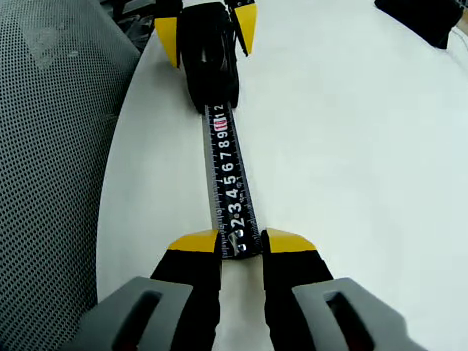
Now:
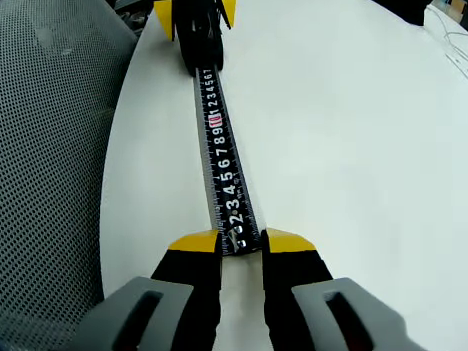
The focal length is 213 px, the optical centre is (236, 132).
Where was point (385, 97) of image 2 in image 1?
[416, 146]
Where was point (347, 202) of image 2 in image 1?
[366, 278]
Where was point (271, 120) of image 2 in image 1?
[292, 181]
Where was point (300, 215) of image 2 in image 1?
hidden
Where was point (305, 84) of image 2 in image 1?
[332, 131]
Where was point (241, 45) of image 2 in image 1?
[258, 73]
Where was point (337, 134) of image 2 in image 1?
[365, 199]
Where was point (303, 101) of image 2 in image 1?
[330, 155]
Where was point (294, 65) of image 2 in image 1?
[320, 104]
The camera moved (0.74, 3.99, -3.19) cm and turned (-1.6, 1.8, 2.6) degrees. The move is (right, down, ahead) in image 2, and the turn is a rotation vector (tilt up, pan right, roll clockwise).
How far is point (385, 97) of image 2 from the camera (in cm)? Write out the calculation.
Same point in image 1: (416, 146)
Lens distortion: too large to triangulate
Depth by eye ≈ 19.2 cm
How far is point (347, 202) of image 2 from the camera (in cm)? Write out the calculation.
Same point in image 1: (366, 278)
Lens distortion: too large to triangulate
Depth by eye ≈ 13.3 cm
